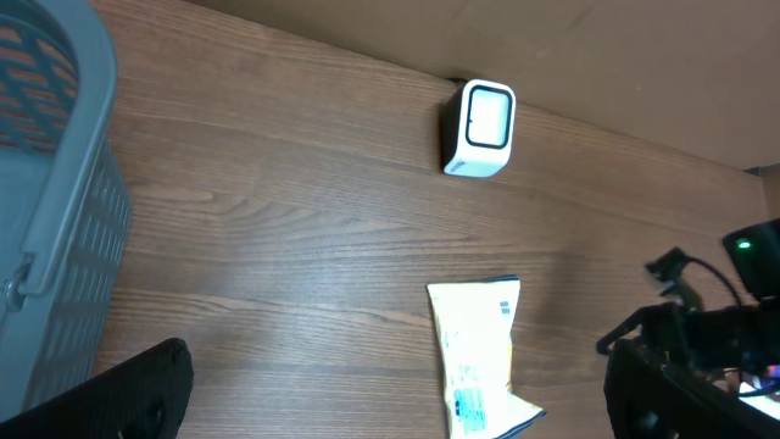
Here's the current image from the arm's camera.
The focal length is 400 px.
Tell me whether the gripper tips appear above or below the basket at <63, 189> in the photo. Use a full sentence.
In the photo, the gripper tips are below the basket at <63, 189>.
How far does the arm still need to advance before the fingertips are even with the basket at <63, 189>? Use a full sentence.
The gripper's remaining advance to be level with the basket at <63, 189> is 11.0 cm.
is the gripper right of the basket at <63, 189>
yep
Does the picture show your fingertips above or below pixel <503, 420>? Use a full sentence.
In the picture, the fingertips are above pixel <503, 420>.
